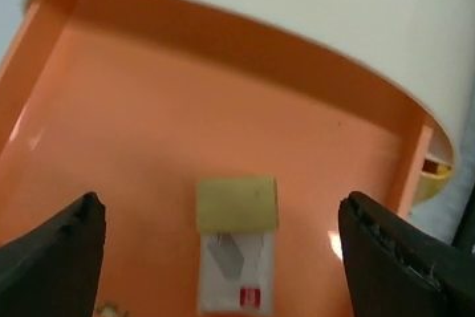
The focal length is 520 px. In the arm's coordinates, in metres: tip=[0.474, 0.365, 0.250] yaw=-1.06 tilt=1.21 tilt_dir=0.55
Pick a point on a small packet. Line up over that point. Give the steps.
Small packet: pixel (236, 239)
Where the gripper would land: (238, 241)
Gap right in the picture ≈ -0.001 m
Gap up in the picture ≈ 0.000 m
Picture right, in the arm's axes = (cos(yaw), sin(yaw)) = (cos(-1.06), sin(-1.06)) = (0.489, -0.872)
Picture up, in the arm's axes = (-sin(yaw), cos(yaw)) = (0.872, 0.489)
Move = gap right * picture right + gap up * picture up = -0.001 * (0.489, -0.872) + 0.000 * (0.872, 0.489) = (0.000, 0.001) m
Goal = tip + move = (0.474, 0.365) + (0.000, 0.001) = (0.474, 0.366) m
Length of the move = sqrt(0.000^2 + 0.001^2) = 0.001 m
Already lined up (within 0.02 m)? 0.001 < 0.02, so yes
